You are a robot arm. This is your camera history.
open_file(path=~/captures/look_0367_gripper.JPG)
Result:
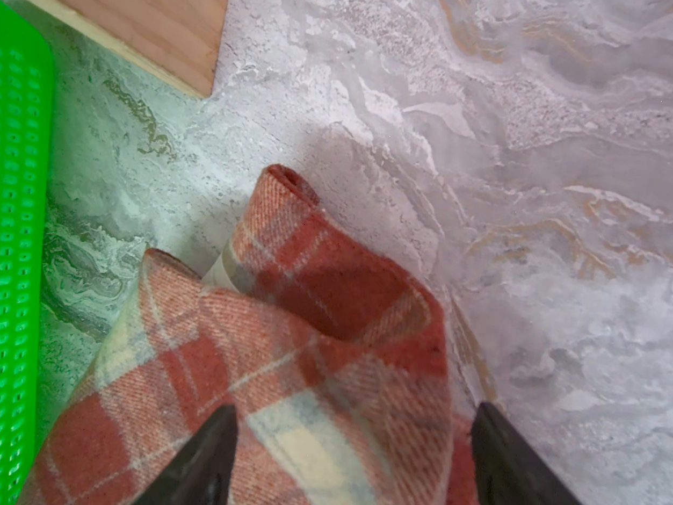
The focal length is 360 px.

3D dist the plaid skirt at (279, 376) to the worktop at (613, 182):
17.3 cm.
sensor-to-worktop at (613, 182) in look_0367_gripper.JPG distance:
16.5 cm.
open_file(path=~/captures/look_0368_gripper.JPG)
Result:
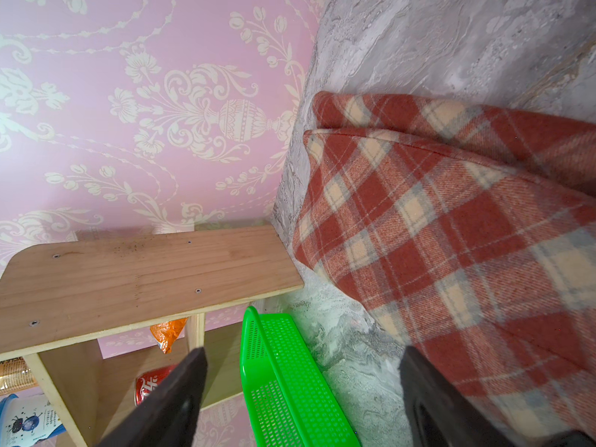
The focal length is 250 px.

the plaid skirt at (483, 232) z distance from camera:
21.1 cm.
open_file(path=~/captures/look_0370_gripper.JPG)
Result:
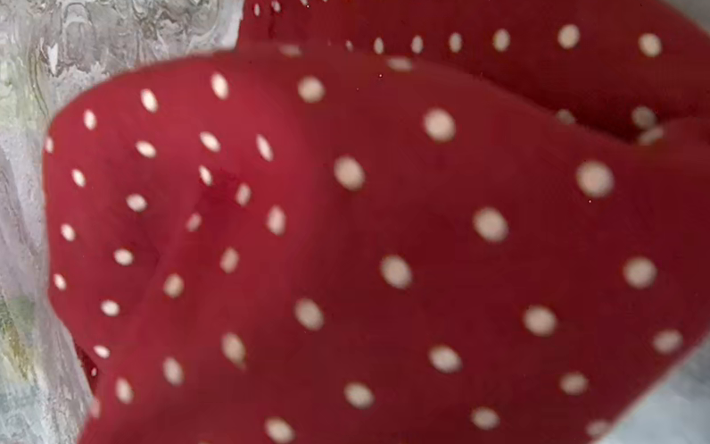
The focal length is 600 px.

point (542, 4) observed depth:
11.6 cm.
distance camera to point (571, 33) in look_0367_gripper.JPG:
16.7 cm.
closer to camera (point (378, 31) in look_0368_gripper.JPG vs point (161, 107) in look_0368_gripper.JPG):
Point (378, 31) in look_0368_gripper.JPG.
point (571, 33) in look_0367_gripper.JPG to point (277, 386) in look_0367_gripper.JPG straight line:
20.6 cm.
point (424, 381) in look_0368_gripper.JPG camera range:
7.8 cm.
